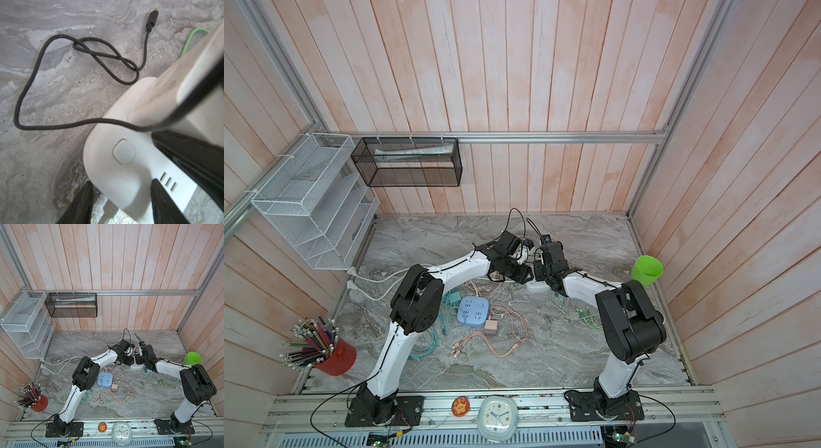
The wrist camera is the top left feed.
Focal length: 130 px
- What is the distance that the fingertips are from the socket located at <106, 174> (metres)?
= 0.016
